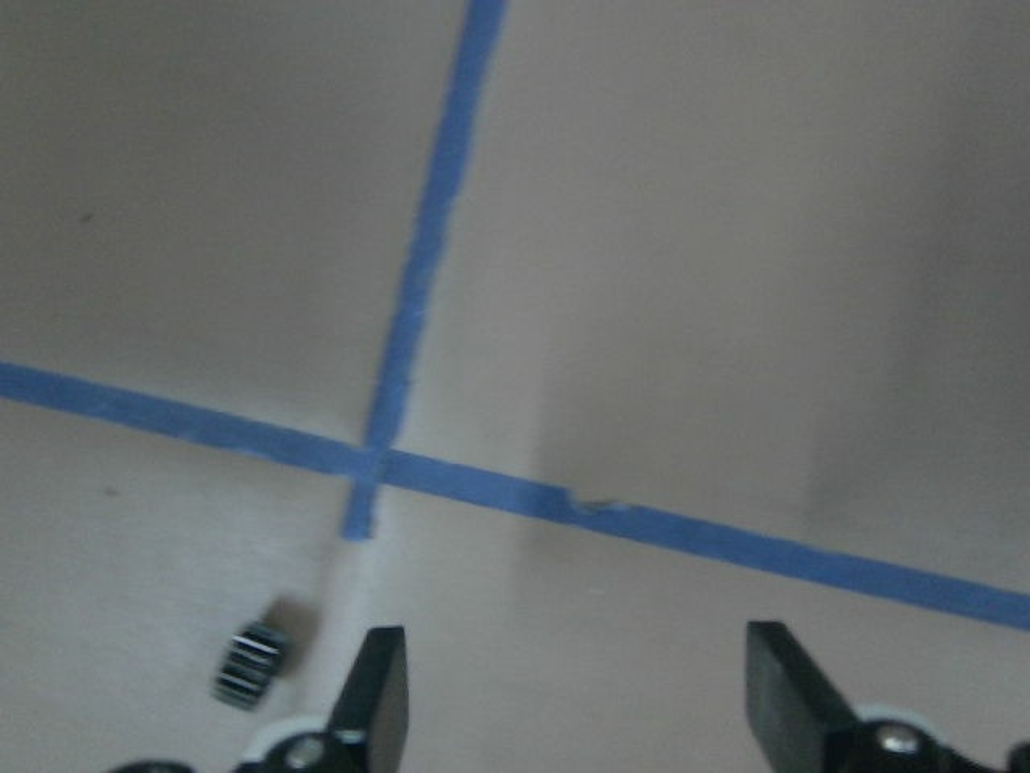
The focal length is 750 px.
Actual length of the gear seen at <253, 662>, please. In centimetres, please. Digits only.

2.5

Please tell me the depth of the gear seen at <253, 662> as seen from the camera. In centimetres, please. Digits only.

20.8

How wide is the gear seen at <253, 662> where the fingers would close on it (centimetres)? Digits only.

1.4

